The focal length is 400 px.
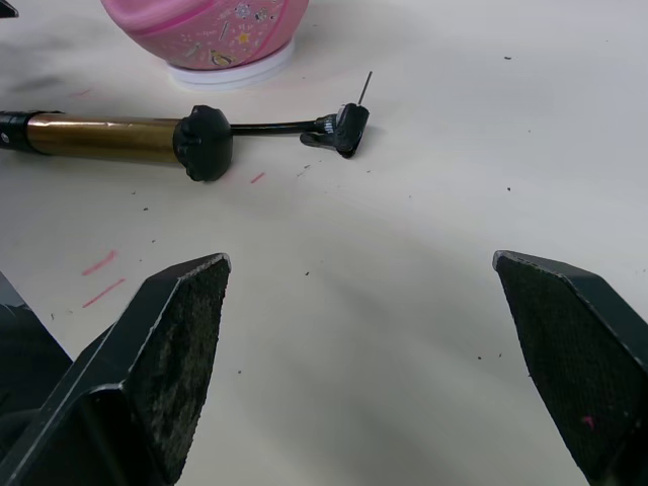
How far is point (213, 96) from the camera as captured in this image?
1.053 ft

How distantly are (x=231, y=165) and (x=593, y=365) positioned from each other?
0.741ft

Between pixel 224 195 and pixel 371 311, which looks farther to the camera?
pixel 224 195

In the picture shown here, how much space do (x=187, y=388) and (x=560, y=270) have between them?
0.075 m

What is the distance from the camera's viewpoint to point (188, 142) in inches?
8.82

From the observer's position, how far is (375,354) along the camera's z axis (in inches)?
5.90

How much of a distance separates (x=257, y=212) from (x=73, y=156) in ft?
0.514

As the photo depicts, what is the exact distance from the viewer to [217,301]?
0.092 meters

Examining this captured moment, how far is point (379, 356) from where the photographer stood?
149 mm

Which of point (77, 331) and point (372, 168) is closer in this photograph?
point (77, 331)

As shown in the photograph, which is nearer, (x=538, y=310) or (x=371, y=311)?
(x=538, y=310)

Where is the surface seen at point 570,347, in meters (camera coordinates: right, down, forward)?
(0.045, 0.020, 0.072)

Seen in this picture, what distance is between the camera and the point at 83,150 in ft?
0.872

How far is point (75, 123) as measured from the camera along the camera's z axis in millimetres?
264

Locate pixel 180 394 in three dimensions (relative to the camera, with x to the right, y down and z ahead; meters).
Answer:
(-0.025, 0.027, 0.069)

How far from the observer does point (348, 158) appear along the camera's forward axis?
24.4cm

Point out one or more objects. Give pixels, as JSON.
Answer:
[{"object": "needle", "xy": [362, 87]}]

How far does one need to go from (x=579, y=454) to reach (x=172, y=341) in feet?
0.245
